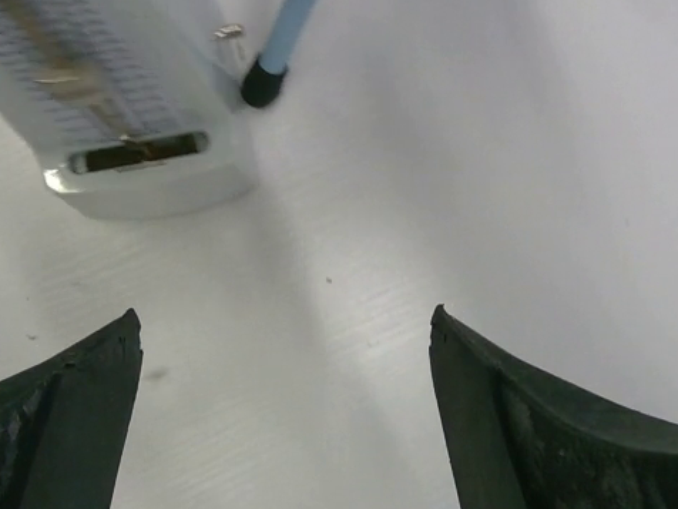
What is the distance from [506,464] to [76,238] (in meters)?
0.250

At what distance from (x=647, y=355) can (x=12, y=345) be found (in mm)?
344

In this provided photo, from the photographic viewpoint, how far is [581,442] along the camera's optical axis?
7.1 centimetres

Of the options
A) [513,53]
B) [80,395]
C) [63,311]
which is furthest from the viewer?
[513,53]

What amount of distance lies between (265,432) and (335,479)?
0.046 meters

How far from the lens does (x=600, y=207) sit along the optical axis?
1.033 feet

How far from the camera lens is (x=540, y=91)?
0.308 meters

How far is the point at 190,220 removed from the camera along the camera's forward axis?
0.287 m

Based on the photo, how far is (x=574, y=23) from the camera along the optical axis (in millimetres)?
309

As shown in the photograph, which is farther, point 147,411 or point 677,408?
point 677,408

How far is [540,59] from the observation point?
0.307 m

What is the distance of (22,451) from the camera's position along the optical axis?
0.083 meters

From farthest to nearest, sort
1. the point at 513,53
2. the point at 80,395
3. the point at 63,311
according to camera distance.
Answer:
the point at 513,53, the point at 63,311, the point at 80,395

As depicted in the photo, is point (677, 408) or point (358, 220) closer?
point (358, 220)

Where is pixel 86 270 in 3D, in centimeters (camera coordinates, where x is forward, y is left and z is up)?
(28.1, 13.1, -0.8)

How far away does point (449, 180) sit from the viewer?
0.303 metres

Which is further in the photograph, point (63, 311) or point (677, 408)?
point (677, 408)

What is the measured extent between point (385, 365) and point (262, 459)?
82 millimetres

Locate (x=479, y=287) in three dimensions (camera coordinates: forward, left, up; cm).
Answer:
(30.7, -7.6, -1.8)

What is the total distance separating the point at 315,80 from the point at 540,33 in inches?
4.94

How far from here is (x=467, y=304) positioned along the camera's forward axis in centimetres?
30.7

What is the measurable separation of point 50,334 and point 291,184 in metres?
0.147

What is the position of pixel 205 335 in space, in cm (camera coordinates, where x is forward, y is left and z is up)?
(29.0, 7.0, -4.3)
